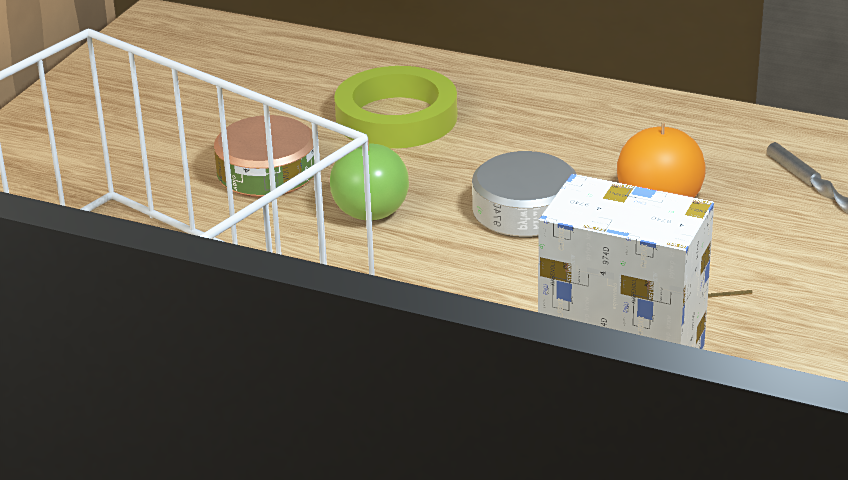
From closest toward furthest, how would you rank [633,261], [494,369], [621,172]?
[494,369] < [633,261] < [621,172]

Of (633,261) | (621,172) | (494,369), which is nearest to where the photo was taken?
(494,369)

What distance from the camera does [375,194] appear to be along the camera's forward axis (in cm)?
145.1

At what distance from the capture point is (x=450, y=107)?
1.594 meters

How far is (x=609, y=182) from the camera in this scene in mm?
1219

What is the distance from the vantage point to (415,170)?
5.089ft

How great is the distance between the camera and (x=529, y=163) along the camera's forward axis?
1.487 m

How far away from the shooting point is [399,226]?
1.478 m

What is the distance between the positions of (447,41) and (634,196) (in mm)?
2239

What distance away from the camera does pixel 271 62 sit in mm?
1725

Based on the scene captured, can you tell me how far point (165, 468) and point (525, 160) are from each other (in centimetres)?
63.7

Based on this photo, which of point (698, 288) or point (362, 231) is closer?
point (698, 288)

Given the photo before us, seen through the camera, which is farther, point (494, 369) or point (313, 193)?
point (313, 193)

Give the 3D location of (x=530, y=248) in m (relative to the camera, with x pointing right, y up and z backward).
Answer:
(0.084, -0.007, -1.446)

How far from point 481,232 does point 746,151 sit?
256mm

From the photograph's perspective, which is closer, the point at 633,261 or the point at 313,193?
the point at 633,261

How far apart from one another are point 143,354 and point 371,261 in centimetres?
47.4

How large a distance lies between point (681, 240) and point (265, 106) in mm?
347

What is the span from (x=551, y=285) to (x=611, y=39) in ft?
7.370

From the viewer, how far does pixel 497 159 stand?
1.494m

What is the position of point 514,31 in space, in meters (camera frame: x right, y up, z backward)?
(0.169, 0.390, -3.441)

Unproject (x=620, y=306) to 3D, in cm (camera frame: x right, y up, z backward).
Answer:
(12.7, -4.3, -119.2)

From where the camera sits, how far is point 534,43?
3.397m
